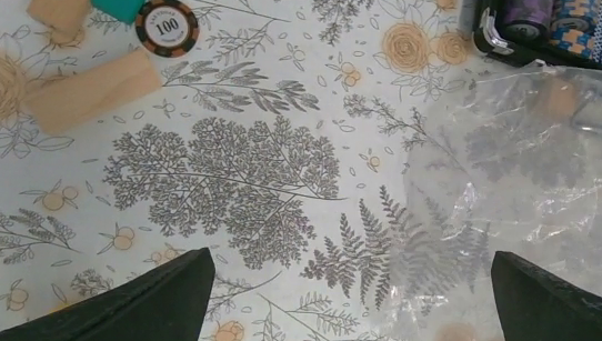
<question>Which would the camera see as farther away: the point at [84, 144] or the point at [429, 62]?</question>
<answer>My answer is the point at [429, 62].</answer>
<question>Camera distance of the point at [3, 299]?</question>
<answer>30.5 centimeters or so.</answer>
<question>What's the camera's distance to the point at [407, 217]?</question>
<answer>Looks like 35.7 centimeters.</answer>
